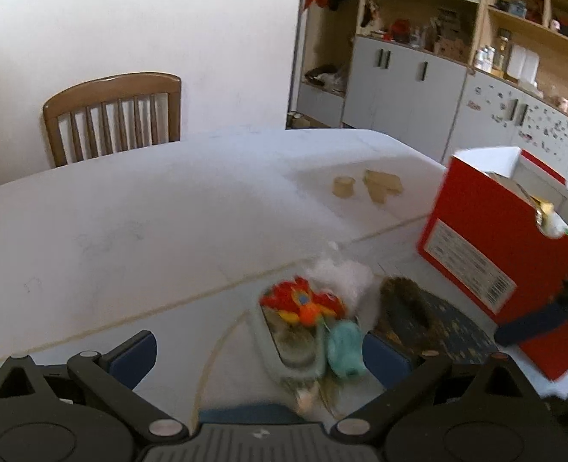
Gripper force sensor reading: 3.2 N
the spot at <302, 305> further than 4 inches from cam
yep
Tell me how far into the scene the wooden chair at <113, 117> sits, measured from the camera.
Roughly 36.0 inches from the viewpoint.
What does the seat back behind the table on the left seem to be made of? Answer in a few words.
It looks like wood.
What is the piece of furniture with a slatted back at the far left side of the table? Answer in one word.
Chair
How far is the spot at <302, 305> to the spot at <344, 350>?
Somewhere around 1.6 inches.
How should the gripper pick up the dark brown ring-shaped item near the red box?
Pinch it gently by one side of the ring and lift it straight up.
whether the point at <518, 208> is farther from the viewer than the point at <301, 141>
nope
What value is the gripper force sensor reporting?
The gripper force sensor is reporting 3.2 N.
